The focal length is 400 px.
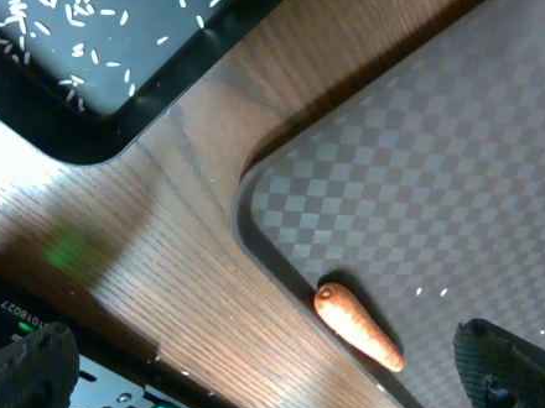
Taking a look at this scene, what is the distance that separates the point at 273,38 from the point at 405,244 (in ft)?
0.570

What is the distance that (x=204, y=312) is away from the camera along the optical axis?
29.5cm

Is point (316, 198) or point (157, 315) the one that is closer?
point (316, 198)

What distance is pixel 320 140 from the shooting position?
0.241 meters

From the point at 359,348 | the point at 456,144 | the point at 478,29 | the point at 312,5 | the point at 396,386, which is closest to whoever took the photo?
the point at 312,5

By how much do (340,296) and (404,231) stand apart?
2.57 inches

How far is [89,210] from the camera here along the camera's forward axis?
235 mm

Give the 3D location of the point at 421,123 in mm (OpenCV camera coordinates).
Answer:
(91, -49, 247)

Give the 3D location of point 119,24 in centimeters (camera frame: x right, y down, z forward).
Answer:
(-7.2, -8.5, 18.5)

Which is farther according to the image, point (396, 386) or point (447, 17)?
point (396, 386)

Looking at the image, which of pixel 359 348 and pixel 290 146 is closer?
pixel 290 146

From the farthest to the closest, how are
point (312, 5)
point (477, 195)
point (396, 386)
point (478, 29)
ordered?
1. point (396, 386)
2. point (477, 195)
3. point (478, 29)
4. point (312, 5)

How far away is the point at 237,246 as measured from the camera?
10.62 inches

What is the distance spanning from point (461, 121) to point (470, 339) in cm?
19.6

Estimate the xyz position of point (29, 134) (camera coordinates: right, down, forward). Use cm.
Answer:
(-10.6, -3.0, 17.1)

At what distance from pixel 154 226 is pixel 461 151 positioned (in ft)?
0.663

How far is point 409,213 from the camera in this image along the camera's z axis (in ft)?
0.922

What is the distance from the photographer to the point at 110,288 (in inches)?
10.51

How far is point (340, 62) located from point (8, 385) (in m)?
0.204

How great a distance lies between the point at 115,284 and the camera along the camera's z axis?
0.873ft

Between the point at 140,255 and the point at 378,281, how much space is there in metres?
0.176

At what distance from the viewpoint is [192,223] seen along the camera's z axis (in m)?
0.254

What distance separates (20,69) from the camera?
0.186m
